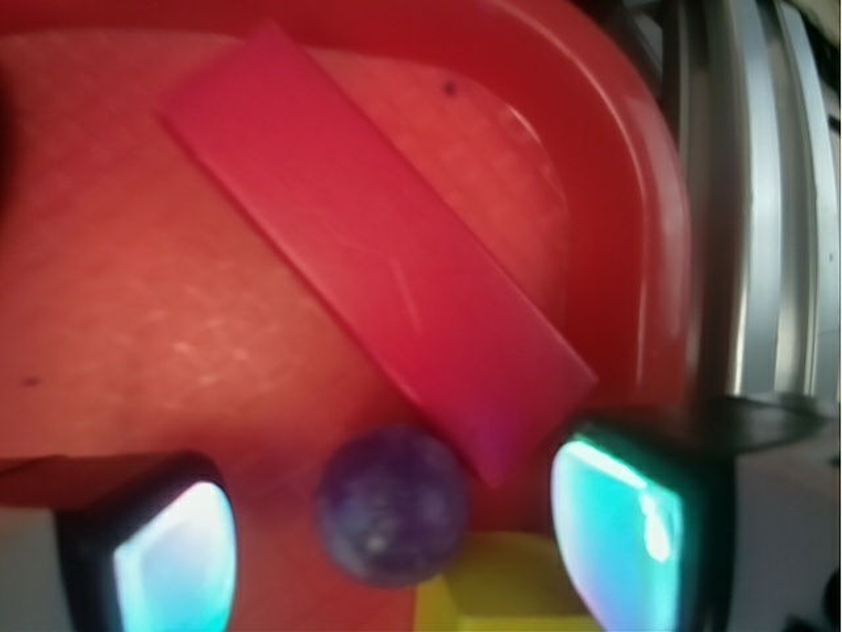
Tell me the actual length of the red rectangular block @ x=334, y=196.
92 mm end to end.
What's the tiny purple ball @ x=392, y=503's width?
Around 24 mm, I'd say.
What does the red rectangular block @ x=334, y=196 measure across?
28 mm wide.
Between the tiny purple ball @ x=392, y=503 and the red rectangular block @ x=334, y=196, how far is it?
About 52 mm, straight-line.
